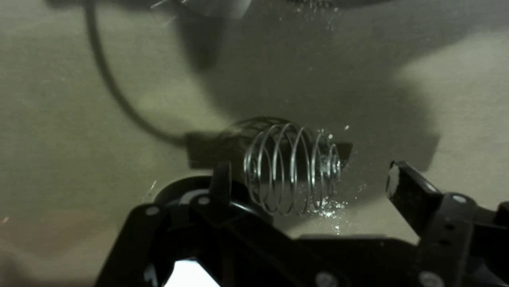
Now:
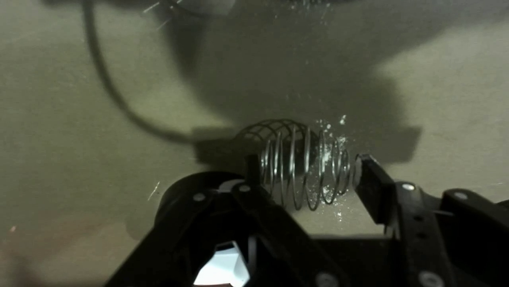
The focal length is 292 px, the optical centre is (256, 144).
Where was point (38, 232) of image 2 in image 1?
[28, 228]
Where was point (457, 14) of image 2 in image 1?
[472, 25]
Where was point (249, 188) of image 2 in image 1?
on the gripper
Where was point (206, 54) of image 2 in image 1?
[206, 55]
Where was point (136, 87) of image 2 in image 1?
[133, 85]
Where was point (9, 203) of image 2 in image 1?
[1, 196]
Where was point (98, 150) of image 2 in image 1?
[92, 147]
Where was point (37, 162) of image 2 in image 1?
[30, 157]
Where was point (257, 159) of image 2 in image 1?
moved
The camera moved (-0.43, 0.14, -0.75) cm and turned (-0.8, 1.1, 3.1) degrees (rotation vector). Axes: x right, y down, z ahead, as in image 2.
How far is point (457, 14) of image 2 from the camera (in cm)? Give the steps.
In image 1: (472, 25)
Lens distortion: small
With the camera's turn undone = (472, 25) rotated by (0.8, -1.1, -3.1) degrees = (458, 11)
Parallax in y = 11 - 14 = -3 px, too small to triangulate
Depth by eye ≈ 15.6 cm
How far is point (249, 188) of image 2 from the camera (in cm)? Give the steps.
In image 1: it moves with the camera, so can't triangulate
Depth by eye ≈ 12.5 cm
